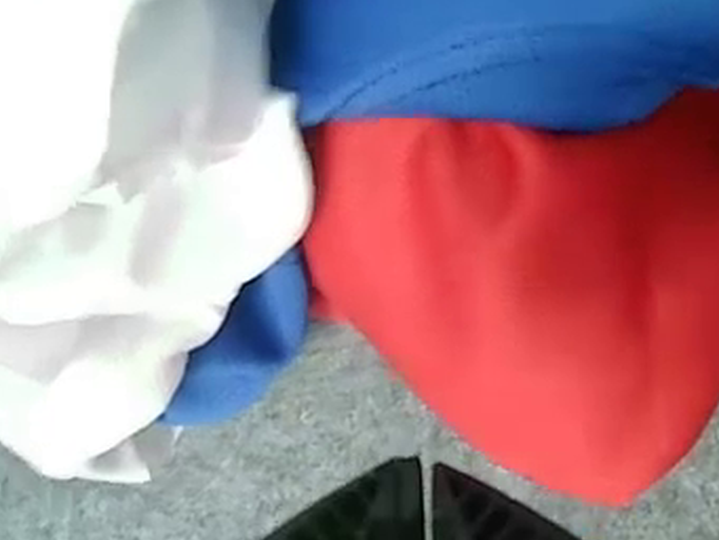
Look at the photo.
Q1. In three-dimensional space, how far apart are pixel (83, 205) and the red shirt seen at (547, 279)? Tell me briefly.
A1. Measured in 3D, the distance from pixel (83, 205) to the red shirt seen at (547, 279) is 7.6 centimetres.

Q2. What's the z-distance of the red shirt seen at (547, 279) from the camera? Tell me briefly.
A2. The camera is separated from the red shirt seen at (547, 279) by 15.8 centimetres.

Q3. How far does pixel (545, 144) lie from the point of view of this shot? Tell me briefly.
A3. The distance from the camera to pixel (545, 144) is 15.5 centimetres.

Q4. is pixel (28, 325) further away than 9 centimetres from cam
(Y/N)
A4. Y

Q5. Taking 30 centimetres as the threshold, is pixel (83, 205) beyond it from the camera? (Y/N)
A5. N

Q6. How far from the camera would you say pixel (167, 439) is? Tell me briefly.
A6. Along the camera's viewing axis, pixel (167, 439) is 23.6 centimetres out.

Q7. What's the z-distance of pixel (625, 184) from the camera? Tell me briefly.
A7. Relative to the camera, pixel (625, 184) sits at a depth of 15.9 centimetres.

